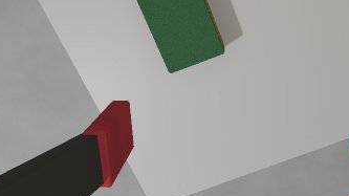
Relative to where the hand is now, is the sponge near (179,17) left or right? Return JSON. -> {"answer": "left"}
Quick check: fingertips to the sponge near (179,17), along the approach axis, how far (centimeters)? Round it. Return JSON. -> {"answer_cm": 24}
